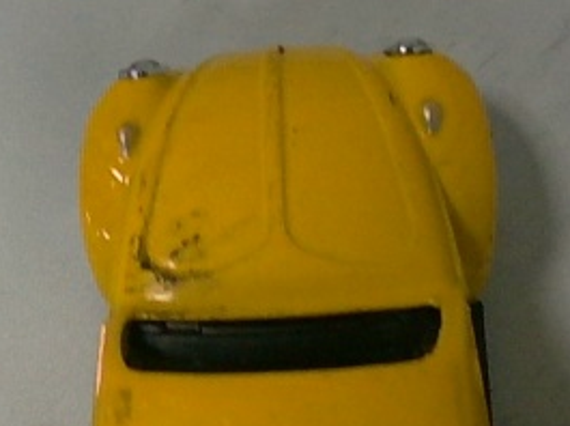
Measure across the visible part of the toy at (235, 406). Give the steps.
True span ≈ 3.9 cm
Opposite edges: (95, 413), (488, 395)
Span in the image = sqrt((488 - 95)^2 + (413 - 395)^2) = 393 px
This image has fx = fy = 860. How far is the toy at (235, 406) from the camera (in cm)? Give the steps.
Distance = focal length * true span / span in the image = 860 * 3.9 / 393 = 8.5 cm
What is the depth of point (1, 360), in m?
0.12
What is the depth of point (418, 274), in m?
0.08
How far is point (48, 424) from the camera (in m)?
0.12
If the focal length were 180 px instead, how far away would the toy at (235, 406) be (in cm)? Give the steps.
Distance = focal length * true span / span in the image = 180 * 3.9 / 393 = 1.8 cm
